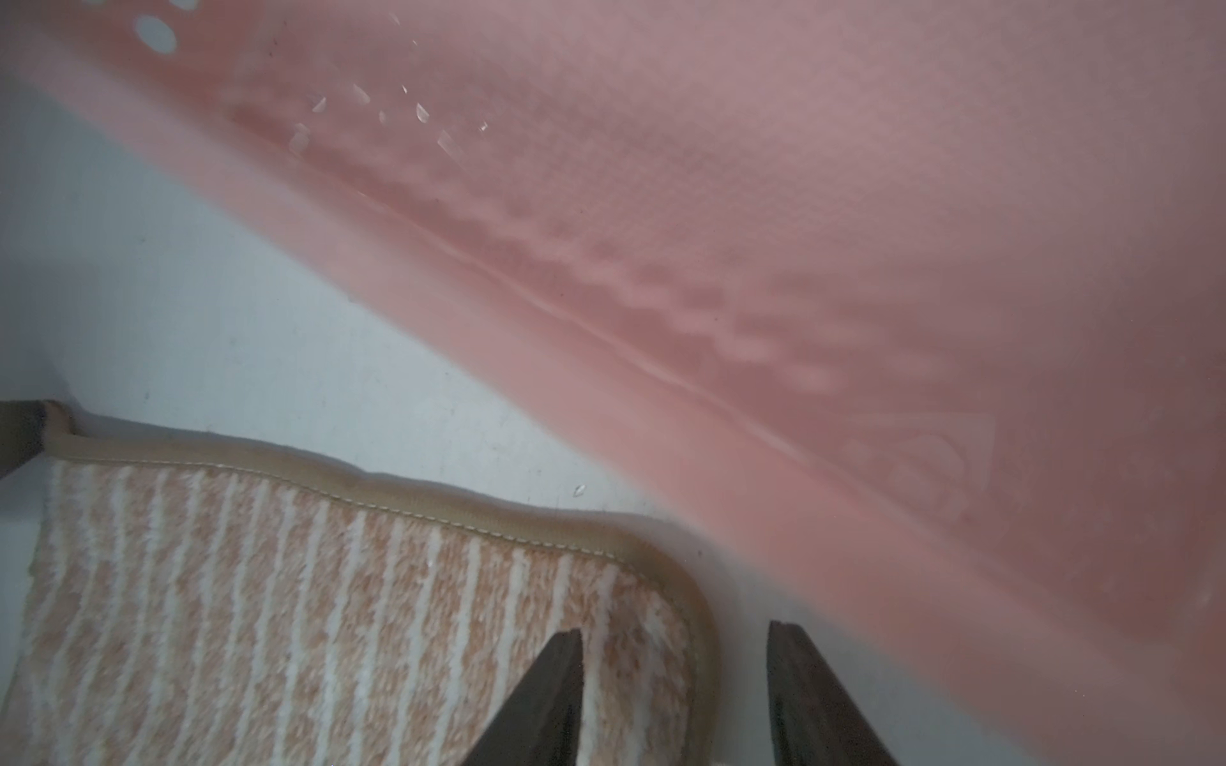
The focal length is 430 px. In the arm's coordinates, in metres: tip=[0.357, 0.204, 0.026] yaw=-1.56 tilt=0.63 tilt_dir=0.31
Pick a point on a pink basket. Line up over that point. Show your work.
Pink basket: at (824, 251)
Going straight down, the gripper lands at: (654, 617)
Gap right in the image ~ 0.044 m
Gap up in the image ~ 0.086 m
Image right, in the arm's axes = (cos(yaw), sin(yaw)) = (cos(-1.56), sin(-1.56)) = (0.011, -1.000)
Image up, in the arm's axes = (-sin(yaw), cos(yaw)) = (1.000, 0.011)
Move = gap right * image right + gap up * image up = 0.044 * (0.011, -1.000) + 0.086 * (1.000, 0.011) = (0.086, -0.043) m
New position = tip + move = (0.357, 0.204) + (0.086, -0.043) = (0.443, 0.161) m
Distance to move = sqrt(0.086**2 + (-0.043)**2) = 0.096 m
Lined up before the move (within 0.02 m)? 0.096 >= 0.02, so no
